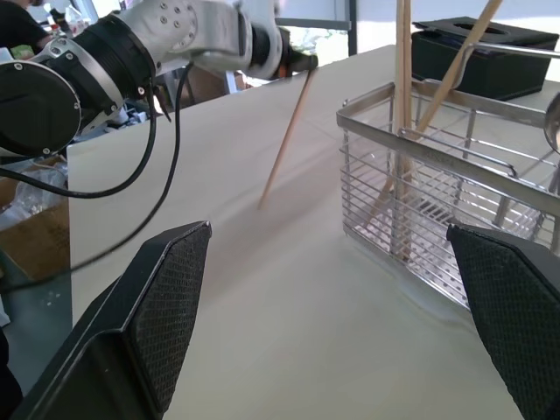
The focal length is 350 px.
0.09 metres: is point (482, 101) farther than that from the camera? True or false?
true
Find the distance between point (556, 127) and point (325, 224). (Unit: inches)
8.8 inches
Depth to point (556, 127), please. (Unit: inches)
7.4 inches
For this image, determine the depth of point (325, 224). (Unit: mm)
379 millimetres
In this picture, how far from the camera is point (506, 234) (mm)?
83 millimetres
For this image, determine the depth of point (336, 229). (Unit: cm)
37.1 centimetres
